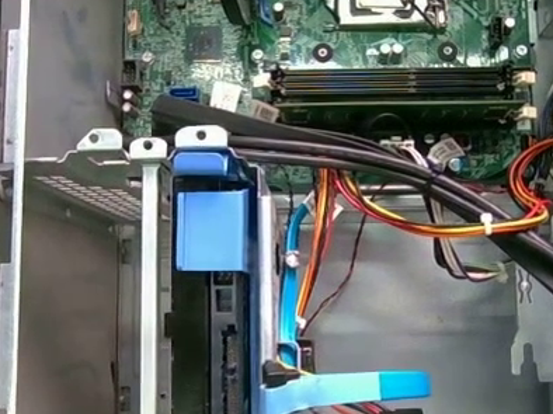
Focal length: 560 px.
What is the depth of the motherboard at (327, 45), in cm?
33.7
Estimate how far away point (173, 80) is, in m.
0.332
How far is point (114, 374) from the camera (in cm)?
31.9
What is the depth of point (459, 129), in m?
0.325
